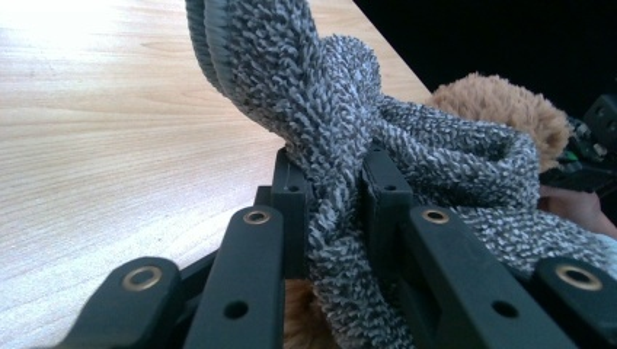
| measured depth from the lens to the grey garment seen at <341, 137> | 0.095 m |
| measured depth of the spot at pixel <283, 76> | 0.086 m |
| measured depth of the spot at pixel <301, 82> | 0.088 m |
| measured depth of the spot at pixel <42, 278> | 0.147 m |
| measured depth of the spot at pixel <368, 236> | 0.086 m |
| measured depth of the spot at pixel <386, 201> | 0.081 m |
